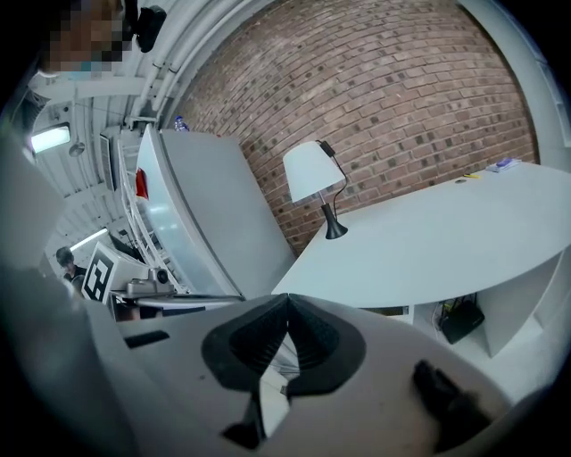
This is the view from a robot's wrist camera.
[request] Is the point at (213, 228) in front of the point at (212, 144), as seen from the camera? Yes or no?
[reply] Yes
[request] Distance from camera to the point at (258, 198): does it exceed 100 cm? Yes or no?
[reply] No
[request] Tell me how far into the scene the point at (376, 251) sits, measured from the camera. Give it in centimeters. Round it.
[reply] The point at (376, 251) sits about 33 cm away.
[request] Which is nearer to the camera, would you say: the point at (368, 272) or the point at (210, 214)?
[reply] The point at (368, 272) is the nearer one.
[request] What's the length of the vector from the point at (258, 198) to the point at (212, 144)? Give it in centimeters. Round it.
[reply] approx 41 cm
[request] How far into the scene is the point at (184, 118), counting from the camera? Give it in centimeters. Round it.
[reply] Depth: 99 cm.
